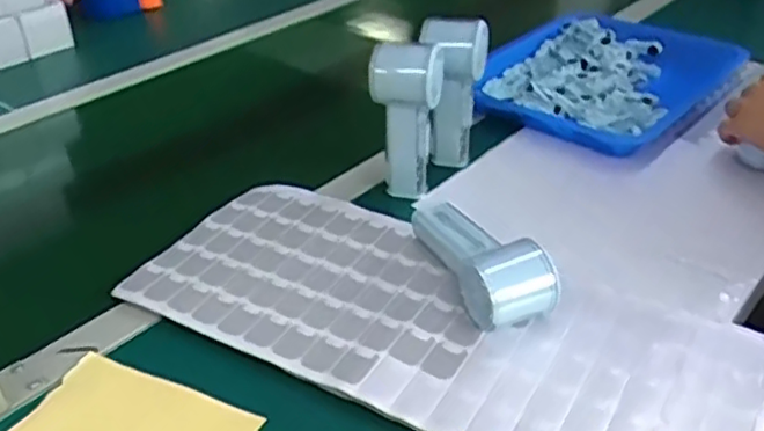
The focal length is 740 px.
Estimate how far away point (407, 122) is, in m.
0.663
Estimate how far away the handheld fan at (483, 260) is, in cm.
58.9
